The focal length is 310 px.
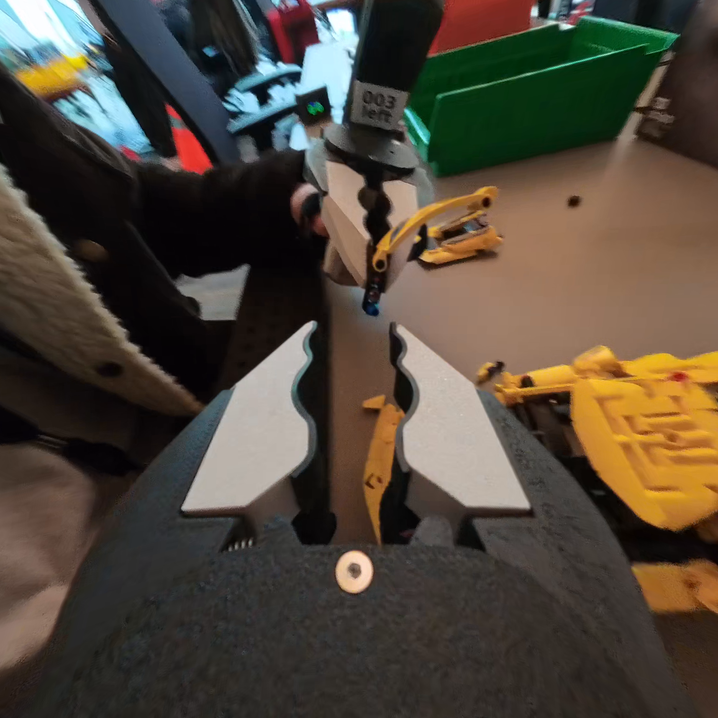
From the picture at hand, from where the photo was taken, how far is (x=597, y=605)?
0.160 ft

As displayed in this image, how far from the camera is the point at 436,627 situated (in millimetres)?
44

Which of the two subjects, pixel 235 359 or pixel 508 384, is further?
pixel 235 359

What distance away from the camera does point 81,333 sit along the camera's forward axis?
209 mm

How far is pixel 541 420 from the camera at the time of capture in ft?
0.58

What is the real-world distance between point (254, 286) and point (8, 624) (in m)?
0.30

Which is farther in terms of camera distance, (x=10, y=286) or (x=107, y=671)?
(x=10, y=286)

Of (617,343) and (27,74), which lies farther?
(27,74)

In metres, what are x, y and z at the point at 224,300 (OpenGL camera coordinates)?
(-0.638, 0.276, -1.461)

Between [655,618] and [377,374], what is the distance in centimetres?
21.2

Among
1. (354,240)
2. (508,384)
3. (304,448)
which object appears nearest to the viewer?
(304,448)

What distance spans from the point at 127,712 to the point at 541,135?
1.964ft

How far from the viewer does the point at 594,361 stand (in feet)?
0.62

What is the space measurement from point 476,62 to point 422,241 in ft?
1.66

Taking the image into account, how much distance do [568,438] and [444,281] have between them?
20.2cm

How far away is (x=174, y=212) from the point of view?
35.7 cm

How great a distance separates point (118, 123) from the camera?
3.33 m

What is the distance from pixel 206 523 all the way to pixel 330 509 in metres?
0.17

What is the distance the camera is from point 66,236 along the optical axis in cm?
22.3

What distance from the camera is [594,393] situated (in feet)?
0.51

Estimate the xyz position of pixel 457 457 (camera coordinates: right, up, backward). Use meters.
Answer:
(0.023, -0.023, -0.073)

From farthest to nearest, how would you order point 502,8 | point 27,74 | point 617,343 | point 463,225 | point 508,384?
point 27,74
point 502,8
point 463,225
point 617,343
point 508,384

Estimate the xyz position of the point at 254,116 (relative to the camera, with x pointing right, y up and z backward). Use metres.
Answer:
(-0.267, 0.620, -0.790)
